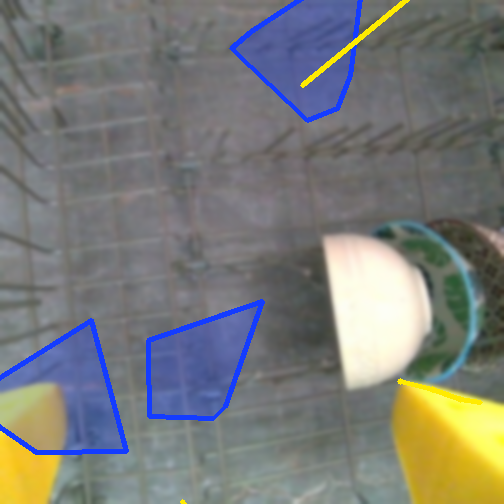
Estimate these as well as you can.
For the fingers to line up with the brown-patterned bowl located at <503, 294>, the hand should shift 18.5 cm right.
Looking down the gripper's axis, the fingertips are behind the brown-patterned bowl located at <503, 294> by 16.5 cm.
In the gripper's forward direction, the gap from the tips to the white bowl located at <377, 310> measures 14.4 cm.
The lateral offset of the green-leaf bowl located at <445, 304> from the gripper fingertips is 17.5 cm right.
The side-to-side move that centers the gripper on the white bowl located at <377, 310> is 9.2 cm right.
